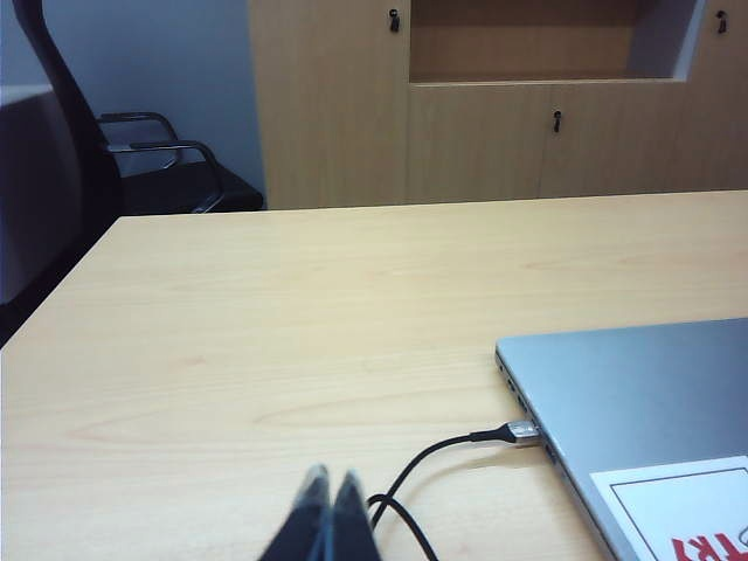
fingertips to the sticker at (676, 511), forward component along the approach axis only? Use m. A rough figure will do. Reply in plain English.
The along-axis distance from the fingertips to the sticker at (676, 511) works out to 0.11 meters.

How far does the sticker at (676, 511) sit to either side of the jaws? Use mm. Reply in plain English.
With respect to the gripper tips, the lateral displacement of the sticker at (676, 511) is 149 millimeters to the right.

